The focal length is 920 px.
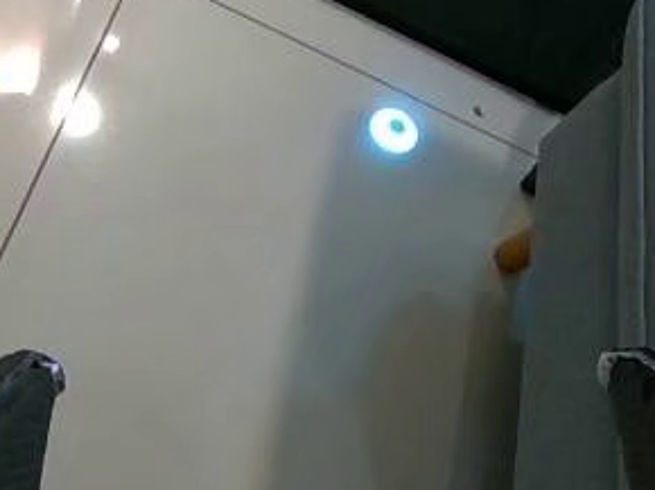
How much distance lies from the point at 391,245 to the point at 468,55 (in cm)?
34.4

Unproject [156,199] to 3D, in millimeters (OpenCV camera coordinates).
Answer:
(-167, -43, 888)

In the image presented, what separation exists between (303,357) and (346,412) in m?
0.07

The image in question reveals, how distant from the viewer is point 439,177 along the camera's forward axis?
3.515 ft

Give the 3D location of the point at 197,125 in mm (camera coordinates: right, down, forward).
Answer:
(-136, -123, 954)

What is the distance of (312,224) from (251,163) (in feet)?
0.30

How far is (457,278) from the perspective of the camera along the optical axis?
1.00m

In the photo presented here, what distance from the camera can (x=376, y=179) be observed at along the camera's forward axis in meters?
1.02

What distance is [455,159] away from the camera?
3.609 feet

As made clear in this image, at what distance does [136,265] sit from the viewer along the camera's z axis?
0.84 meters

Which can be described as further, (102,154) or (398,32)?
(398,32)

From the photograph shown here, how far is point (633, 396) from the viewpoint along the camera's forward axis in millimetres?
106

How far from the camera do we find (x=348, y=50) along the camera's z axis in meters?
1.12

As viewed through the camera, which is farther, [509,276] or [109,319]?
[509,276]

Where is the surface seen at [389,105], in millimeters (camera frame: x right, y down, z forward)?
(72, -164, 1101)

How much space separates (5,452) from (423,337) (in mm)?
869

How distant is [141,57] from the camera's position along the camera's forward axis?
3.177 feet

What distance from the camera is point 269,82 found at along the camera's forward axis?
103.1cm

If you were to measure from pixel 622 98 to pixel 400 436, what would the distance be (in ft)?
1.19

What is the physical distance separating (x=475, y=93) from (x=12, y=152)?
0.59 m
